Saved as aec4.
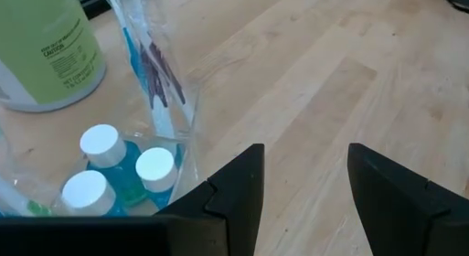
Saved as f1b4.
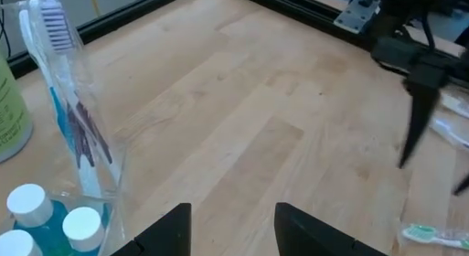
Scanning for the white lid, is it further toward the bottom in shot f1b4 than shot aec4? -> yes
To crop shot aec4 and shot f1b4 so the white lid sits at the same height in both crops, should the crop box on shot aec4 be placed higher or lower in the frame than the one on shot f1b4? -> higher
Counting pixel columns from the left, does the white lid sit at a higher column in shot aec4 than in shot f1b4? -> yes
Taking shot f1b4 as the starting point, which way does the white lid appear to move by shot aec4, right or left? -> right
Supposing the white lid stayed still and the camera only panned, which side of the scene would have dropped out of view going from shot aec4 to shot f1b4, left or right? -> left
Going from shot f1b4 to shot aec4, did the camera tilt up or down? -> down
